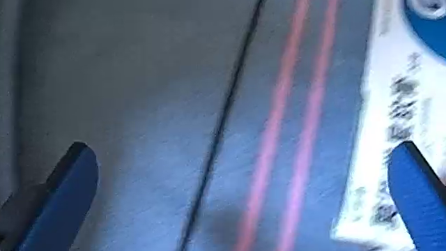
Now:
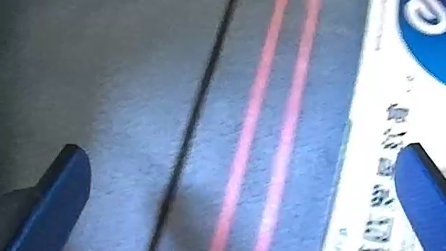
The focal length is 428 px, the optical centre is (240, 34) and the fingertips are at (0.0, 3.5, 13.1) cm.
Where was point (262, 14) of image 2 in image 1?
[278, 49]
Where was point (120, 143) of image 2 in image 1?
[146, 174]
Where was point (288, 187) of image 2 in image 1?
[304, 213]
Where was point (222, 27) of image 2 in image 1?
[240, 61]
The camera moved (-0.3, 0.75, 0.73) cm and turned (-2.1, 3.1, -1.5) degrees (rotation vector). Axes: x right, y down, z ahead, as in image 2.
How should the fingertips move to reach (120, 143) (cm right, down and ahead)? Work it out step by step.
Same point in image 1: (146, 174)
Lens distortion: too large to triangulate
Estimated depth ≈ 14.4 cm
Right of the camera ≈ -4.2 cm
Down from the camera ≈ 3.8 cm
From the fingertips = (right, down, depth) - fingertips = (-4.2, 3.8, 14.4) - (0.0, 3.5, 13.1) = (-4.2, 0.3, 1.3) cm
Is that point where the fingertips would close? maybe
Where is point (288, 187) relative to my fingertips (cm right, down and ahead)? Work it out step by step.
Same point in image 1: (304, 213)
Lens distortion: too large to triangulate
Estimated depth ≈ 14.1 cm
Right of the camera ≈ 1.7 cm
Down from the camera ≈ 5.3 cm
From the fingertips = (right, down, depth) - fingertips = (1.7, 5.3, 14.1) - (0.0, 3.5, 13.1) = (1.7, 1.8, 1.0) cm
Is that point where the fingertips would close? no
